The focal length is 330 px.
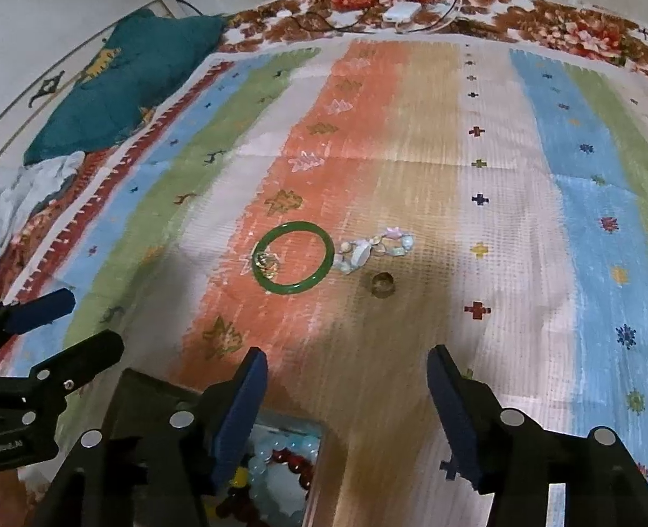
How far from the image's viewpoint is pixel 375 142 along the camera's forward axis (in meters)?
0.364

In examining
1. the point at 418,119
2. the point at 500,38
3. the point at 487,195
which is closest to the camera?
the point at 487,195

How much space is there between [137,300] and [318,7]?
0.909m

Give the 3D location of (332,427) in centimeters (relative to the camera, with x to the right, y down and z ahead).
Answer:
(0.4, 10.8, 20.1)

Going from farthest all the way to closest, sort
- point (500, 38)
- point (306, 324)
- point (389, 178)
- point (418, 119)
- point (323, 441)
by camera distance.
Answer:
point (500, 38) > point (418, 119) > point (389, 178) > point (306, 324) > point (323, 441)

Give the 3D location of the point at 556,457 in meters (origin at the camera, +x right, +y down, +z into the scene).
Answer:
(0.057, 0.048, 0.057)

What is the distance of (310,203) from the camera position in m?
0.327

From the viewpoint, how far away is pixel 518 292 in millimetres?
221

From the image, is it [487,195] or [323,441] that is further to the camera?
[487,195]

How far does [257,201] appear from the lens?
13.64 inches

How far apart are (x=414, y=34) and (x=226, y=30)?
586 mm

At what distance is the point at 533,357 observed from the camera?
188mm

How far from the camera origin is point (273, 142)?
40.9 centimetres

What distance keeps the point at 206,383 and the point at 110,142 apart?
1.970 feet

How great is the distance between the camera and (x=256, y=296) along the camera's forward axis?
27.6 cm

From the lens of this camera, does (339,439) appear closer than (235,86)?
Yes

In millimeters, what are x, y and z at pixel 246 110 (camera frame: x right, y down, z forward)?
(-130, -247, 489)

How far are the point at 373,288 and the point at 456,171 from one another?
0.515ft

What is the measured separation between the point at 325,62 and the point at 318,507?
638mm

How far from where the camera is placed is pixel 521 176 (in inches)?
11.29

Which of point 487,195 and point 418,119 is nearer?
point 487,195

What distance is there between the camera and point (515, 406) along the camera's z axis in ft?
0.565

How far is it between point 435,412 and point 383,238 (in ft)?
0.493
